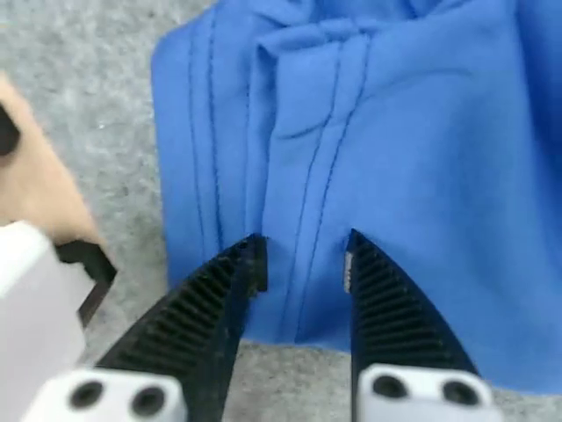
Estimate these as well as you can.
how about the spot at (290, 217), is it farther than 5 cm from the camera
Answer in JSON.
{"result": true}
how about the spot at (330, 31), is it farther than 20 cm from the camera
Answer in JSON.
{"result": false}
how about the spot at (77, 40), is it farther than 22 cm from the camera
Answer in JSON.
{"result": false}
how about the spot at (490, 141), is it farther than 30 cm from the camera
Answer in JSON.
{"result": false}
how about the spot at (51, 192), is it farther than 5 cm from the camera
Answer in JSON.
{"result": true}
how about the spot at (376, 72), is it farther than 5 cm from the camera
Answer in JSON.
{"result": true}
